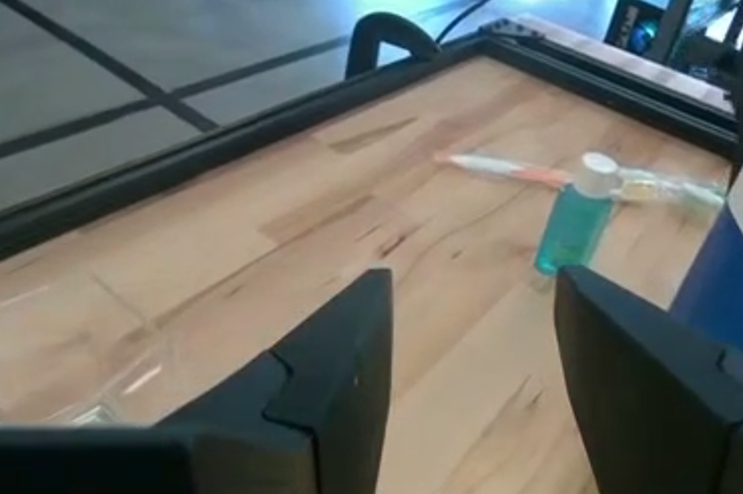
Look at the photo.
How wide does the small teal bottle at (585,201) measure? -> 3.3 cm
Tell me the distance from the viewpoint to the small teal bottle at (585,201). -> 40.5 cm
